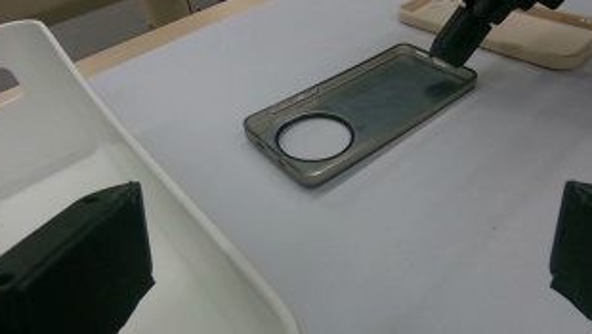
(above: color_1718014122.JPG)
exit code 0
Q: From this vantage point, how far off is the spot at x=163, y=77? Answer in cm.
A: Roughly 38.0 cm
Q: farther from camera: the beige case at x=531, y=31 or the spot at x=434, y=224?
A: The beige case at x=531, y=31
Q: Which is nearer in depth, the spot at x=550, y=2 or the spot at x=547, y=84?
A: The spot at x=550, y=2
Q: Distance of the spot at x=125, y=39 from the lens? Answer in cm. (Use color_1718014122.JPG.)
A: Roughly 209.9 cm
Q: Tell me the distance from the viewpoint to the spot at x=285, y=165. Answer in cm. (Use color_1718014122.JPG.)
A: Roughly 27.1 cm
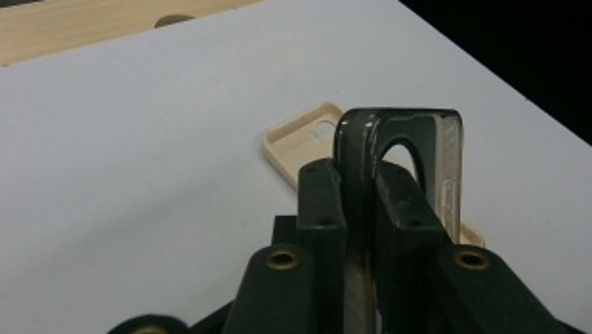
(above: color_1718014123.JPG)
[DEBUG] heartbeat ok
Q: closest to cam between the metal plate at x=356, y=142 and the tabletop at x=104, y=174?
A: The metal plate
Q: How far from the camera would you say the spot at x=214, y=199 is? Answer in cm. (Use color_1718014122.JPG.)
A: Roughly 25.9 cm
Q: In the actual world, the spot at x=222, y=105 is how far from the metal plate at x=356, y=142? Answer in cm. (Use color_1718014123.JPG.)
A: Roughly 23.6 cm
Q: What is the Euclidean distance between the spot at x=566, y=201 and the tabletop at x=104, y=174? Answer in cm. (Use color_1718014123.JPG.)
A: Roughly 36.2 cm
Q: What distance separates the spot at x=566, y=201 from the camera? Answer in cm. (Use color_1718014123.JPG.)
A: Roughly 34.2 cm
